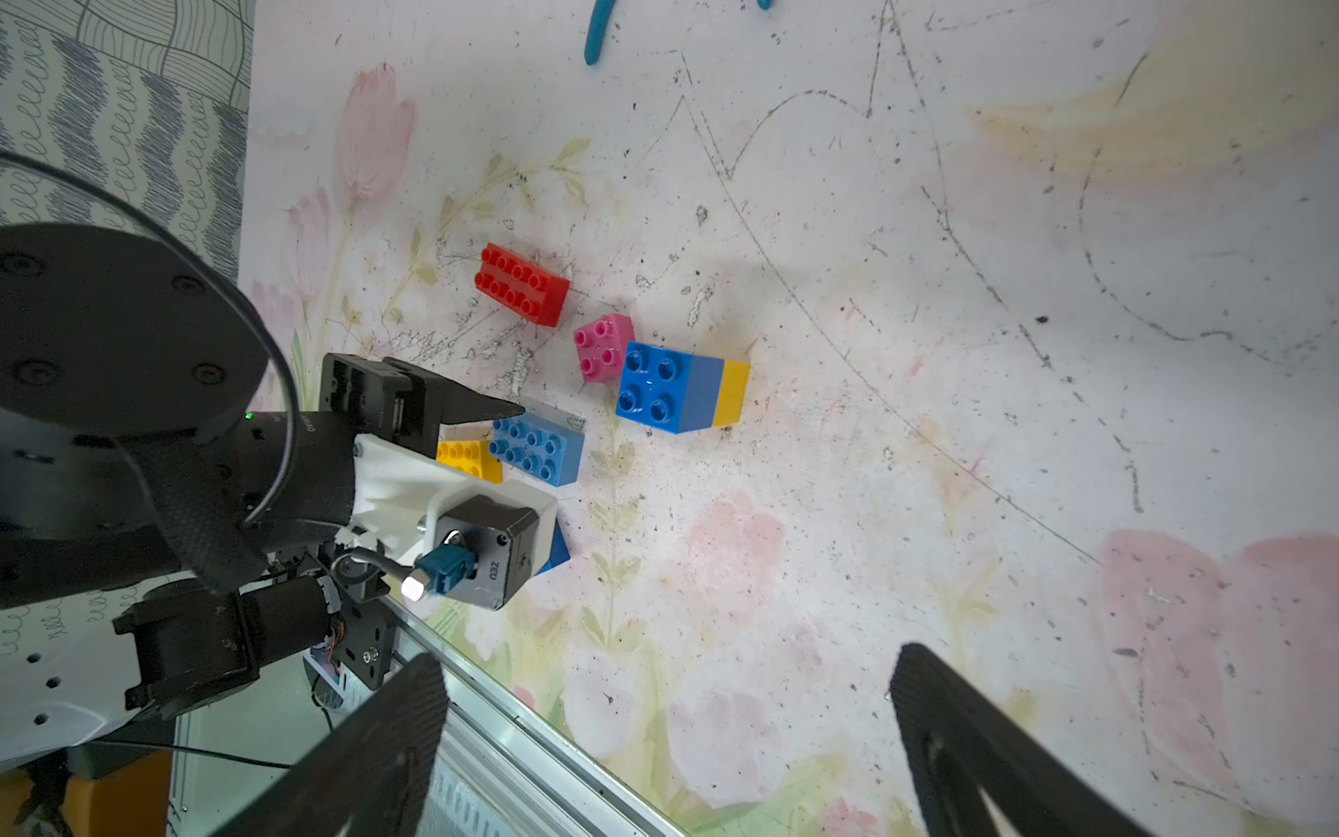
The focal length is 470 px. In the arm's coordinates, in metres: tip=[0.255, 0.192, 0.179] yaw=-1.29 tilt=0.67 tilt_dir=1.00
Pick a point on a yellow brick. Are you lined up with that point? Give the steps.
Yellow brick: pixel (736, 370)
Spot straight below the gripper: (814, 521)
Offset right in the picture ≈ -0.034 m
Offset up in the picture ≈ 0.072 m
Picture right, in the arm's axes = (cos(yaw), sin(yaw)) = (cos(-1.29), sin(-1.29)) = (0.277, -0.961)
Picture up, in the arm's axes = (-sin(yaw), cos(yaw)) = (0.961, 0.277)
Move = offset right × picture right + offset up × picture up = -0.034 × (0.277, -0.961) + 0.072 × (0.961, 0.277) = (0.060, 0.053) m
Target = tip + move = (0.255, 0.192) + (0.060, 0.053) = (0.315, 0.245) m
Distance to move = √(0.060² + 0.053²) = 0.080 m
Lined up (within 0.02 m)? 0.080 ≥ 0.02, so no
